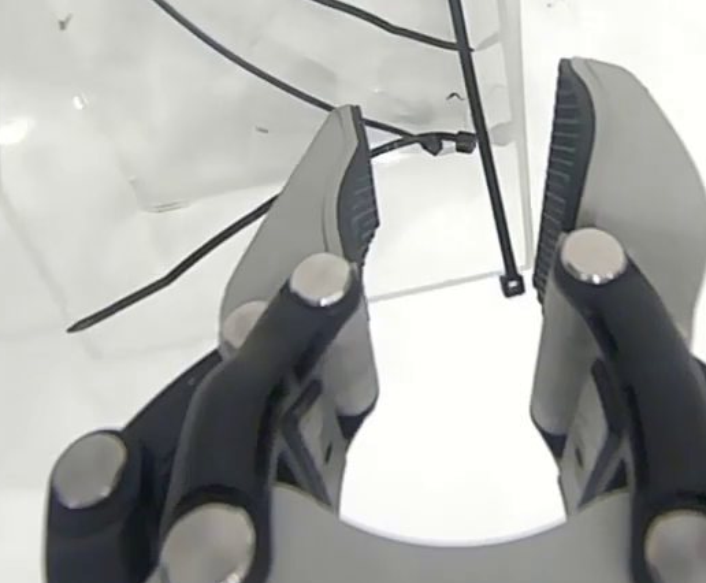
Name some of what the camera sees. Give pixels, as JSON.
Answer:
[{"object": "clear acrylic holder", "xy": [95, 75]}]

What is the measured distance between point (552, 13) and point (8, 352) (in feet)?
0.572

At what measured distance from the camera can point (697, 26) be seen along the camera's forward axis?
0.143 metres

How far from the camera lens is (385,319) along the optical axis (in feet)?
0.677

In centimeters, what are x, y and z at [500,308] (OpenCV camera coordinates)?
(4.8, 0.6, 21.0)

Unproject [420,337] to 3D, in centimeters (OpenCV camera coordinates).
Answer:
(2.3, 1.4, 21.5)

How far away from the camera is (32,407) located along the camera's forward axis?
0.218 m

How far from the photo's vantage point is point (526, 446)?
0.270 metres

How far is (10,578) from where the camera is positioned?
0.292 metres

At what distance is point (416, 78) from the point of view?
0.496 feet

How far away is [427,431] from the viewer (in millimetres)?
253

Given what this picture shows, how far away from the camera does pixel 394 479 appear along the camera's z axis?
0.898 ft
